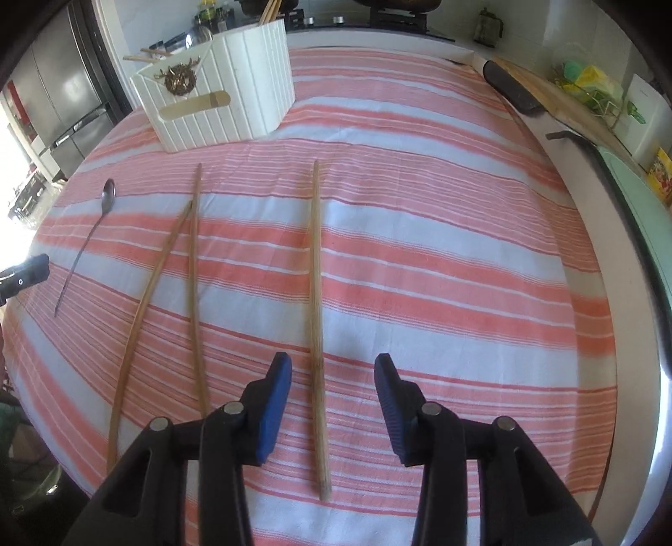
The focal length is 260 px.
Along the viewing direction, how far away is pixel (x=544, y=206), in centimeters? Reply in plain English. The estimated depth of pixel (x=544, y=206) from the camera is 17.8 cm.
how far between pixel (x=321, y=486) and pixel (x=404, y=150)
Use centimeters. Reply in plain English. Measured point to point, pixel (x=321, y=486) and pixel (x=404, y=150) are 26.2 cm apart.
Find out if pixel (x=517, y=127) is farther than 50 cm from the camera nope
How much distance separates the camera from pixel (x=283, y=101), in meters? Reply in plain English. Pixel (x=283, y=101) lies at roughly 0.234 m from the camera.
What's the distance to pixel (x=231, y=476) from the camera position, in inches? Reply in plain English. In camera coordinates, pixel (x=231, y=476) has a depth of 1.9 in.
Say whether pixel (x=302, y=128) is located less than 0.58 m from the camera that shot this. yep
